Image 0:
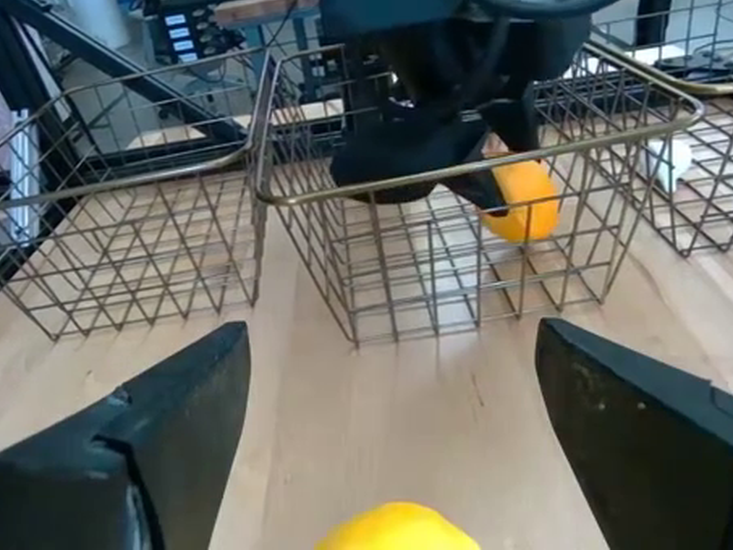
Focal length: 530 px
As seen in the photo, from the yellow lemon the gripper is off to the left.
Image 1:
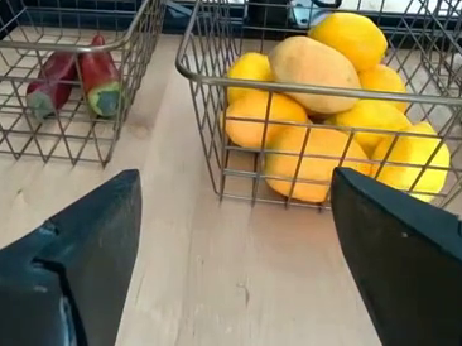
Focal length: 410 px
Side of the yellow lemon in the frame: right.
